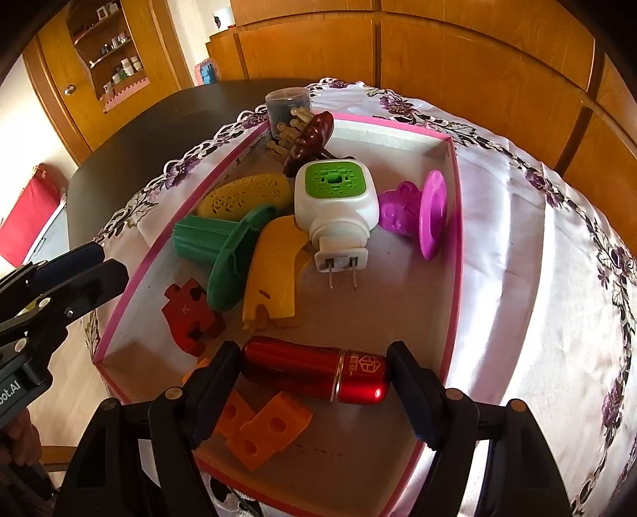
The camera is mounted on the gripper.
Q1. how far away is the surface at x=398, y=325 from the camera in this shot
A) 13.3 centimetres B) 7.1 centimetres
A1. A

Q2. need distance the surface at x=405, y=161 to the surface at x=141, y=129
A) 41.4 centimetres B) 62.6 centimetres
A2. B

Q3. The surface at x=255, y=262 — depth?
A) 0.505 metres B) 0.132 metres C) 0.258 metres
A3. B

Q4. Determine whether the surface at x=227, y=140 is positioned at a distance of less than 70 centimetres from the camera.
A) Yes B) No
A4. A

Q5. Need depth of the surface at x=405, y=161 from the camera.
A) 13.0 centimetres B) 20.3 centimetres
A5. B

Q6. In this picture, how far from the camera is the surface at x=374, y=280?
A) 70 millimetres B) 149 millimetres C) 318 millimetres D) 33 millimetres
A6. B

